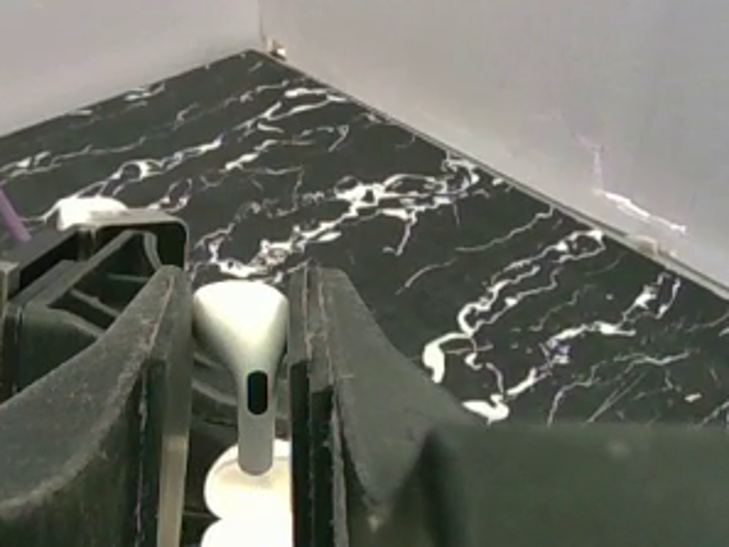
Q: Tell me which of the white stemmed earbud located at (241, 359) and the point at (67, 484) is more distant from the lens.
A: the white stemmed earbud located at (241, 359)
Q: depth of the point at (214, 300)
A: about 0.154 m
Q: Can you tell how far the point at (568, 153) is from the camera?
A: about 0.686 m
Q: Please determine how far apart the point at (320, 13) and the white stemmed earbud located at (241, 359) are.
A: about 0.708 m
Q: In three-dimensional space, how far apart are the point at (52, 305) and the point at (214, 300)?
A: about 0.109 m
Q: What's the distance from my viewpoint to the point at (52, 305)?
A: about 0.247 m
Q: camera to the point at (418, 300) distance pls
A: about 0.585 m
